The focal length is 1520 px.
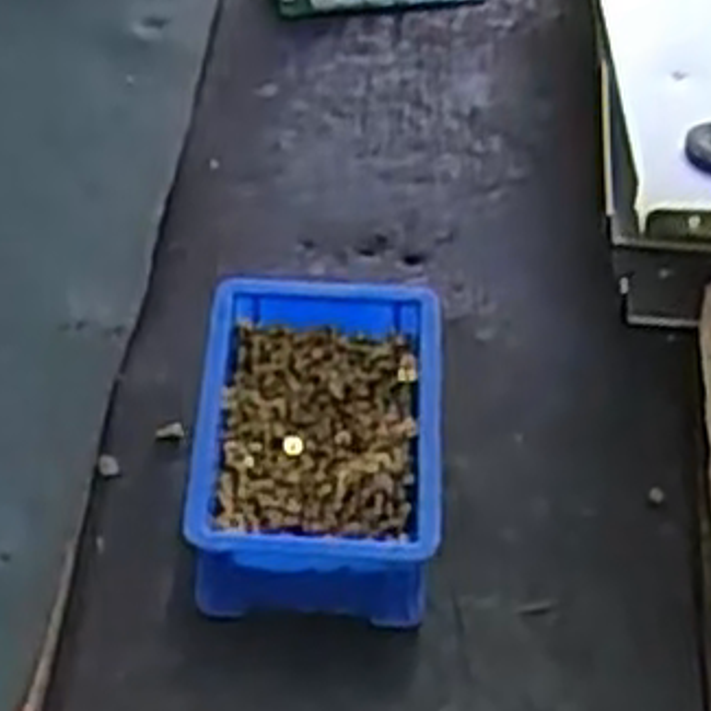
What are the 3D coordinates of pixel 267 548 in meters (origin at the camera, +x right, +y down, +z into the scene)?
(-0.034, 0.074, 0.583)

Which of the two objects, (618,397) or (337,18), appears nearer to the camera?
(618,397)

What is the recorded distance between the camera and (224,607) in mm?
614

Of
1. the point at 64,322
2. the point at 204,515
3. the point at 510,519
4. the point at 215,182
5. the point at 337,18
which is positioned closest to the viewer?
the point at 204,515

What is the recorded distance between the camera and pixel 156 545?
64.7cm

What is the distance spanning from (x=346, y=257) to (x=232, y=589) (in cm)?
22.9

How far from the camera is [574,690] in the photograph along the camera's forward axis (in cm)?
60.0

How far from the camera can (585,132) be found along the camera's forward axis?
85.3 centimetres

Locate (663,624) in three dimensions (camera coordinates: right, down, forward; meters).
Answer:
(0.125, 0.109, 0.620)

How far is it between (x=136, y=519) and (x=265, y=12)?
38.9cm

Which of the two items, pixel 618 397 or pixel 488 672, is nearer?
pixel 488 672

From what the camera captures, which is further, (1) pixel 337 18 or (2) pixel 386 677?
(1) pixel 337 18

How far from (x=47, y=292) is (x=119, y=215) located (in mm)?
63

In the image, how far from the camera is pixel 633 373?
0.72 metres

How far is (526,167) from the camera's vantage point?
32.91 inches

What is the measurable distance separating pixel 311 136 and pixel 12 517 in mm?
301

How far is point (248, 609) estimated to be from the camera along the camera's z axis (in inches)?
24.25

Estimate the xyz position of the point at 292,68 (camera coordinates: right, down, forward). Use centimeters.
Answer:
(-3.7, -16.3, 87.6)

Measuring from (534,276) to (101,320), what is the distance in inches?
8.58

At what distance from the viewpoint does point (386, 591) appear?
0.60 metres

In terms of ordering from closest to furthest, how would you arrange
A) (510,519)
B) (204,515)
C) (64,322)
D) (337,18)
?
(204,515), (510,519), (64,322), (337,18)

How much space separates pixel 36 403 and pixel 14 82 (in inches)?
10.68

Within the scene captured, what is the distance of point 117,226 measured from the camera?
2.542 ft
